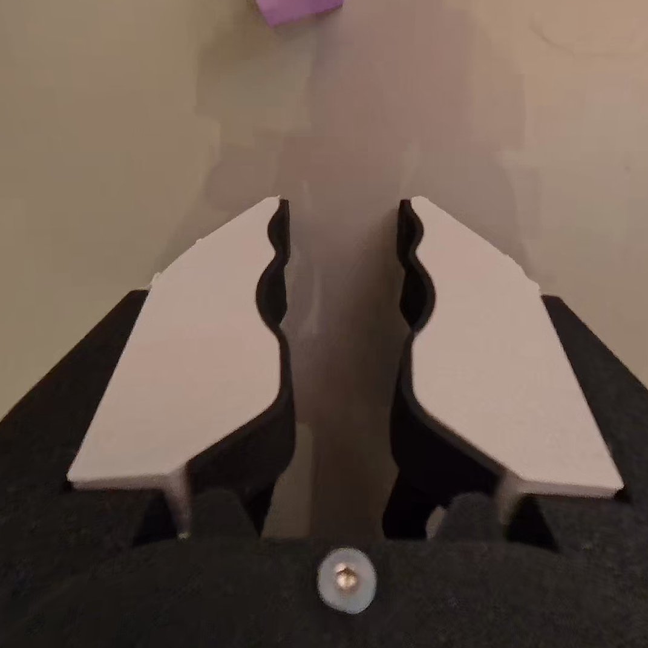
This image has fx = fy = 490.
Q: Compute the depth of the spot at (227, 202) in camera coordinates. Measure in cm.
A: It's 14.9 centimeters away.
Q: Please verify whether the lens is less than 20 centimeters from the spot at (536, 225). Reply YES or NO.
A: YES
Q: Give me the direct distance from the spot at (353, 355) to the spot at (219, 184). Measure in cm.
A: Around 6.7 centimeters.
